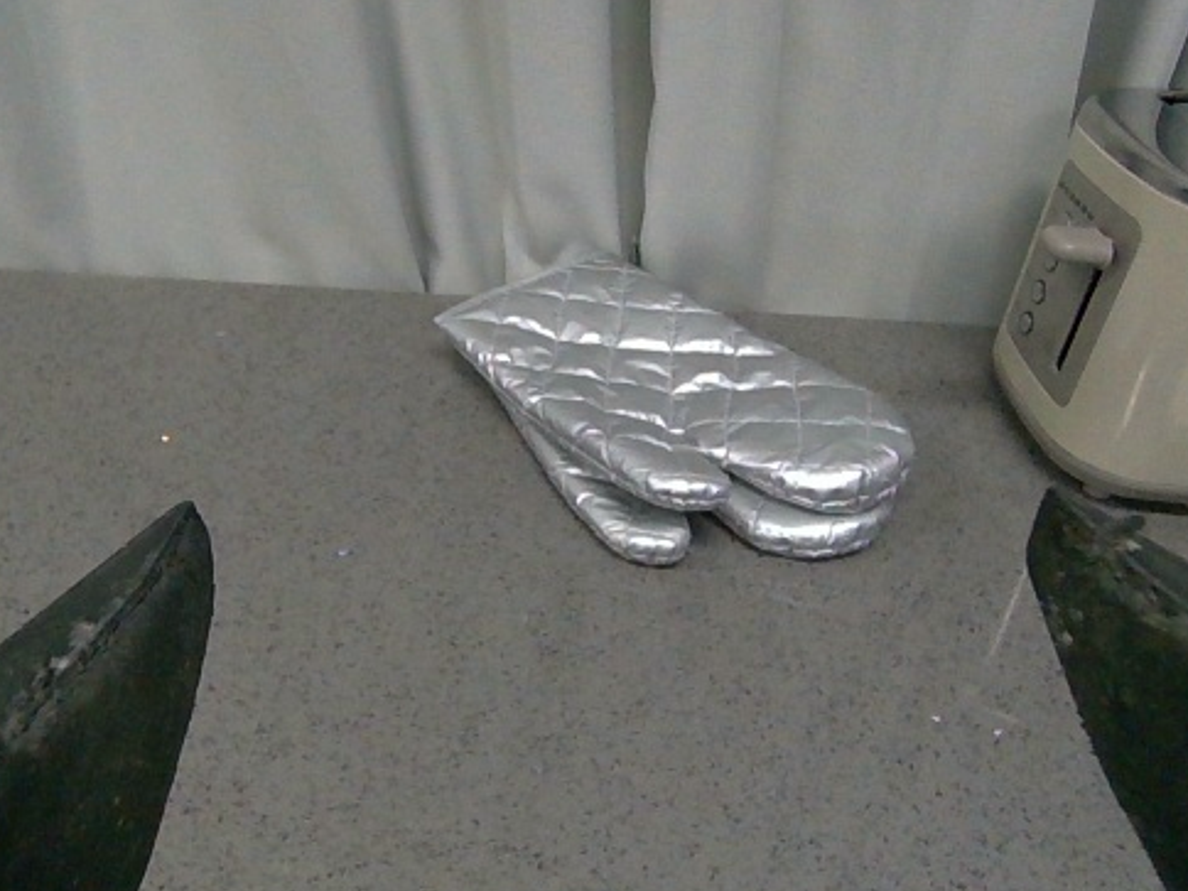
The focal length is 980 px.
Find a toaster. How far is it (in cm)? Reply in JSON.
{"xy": [1147, 354], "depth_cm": 48.2}
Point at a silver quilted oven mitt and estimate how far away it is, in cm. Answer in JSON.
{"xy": [656, 391], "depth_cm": 56.3}
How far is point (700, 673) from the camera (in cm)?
43.2
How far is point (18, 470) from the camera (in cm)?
53.3
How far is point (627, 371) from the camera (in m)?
0.575
